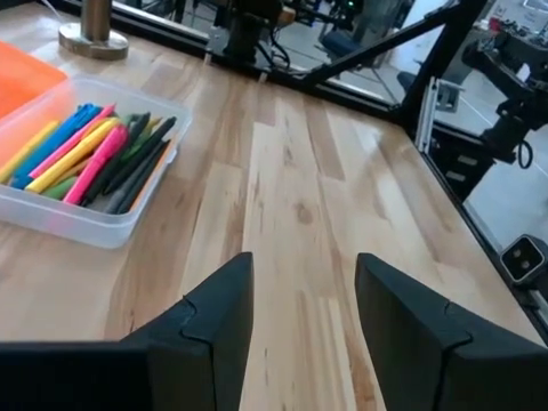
* **the point at <319, 257> depth estimate:** 14.0 inches
* **true distance the bell at <91, 41> to the point at <57, 267>:** 16.6 inches
* **depth to the bell at <91, 41>:** 21.4 inches
